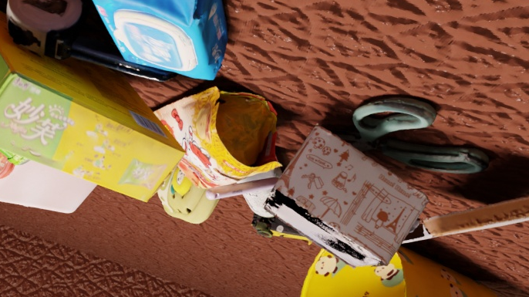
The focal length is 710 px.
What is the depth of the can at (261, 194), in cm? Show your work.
Endpoints: (272, 160), (260, 216)
Real span ≈ 7.4 cm
Apparent span = √((272 - 260)² + (216 - 160)²) = 57 px
Depth = focal length · real span / apparent span = 710 · 7.4 / 57 = 92.2 cm
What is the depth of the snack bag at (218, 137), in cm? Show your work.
Endpoints: (175, 139), (275, 110)
Real span ≈ 11.7 cm
Apparent span = √((275 - 175)² + (139 - 110)²) = 104 px
Depth = focal length · real span / apparent span = 710 · 11.7 / 104 = 79.9 cm
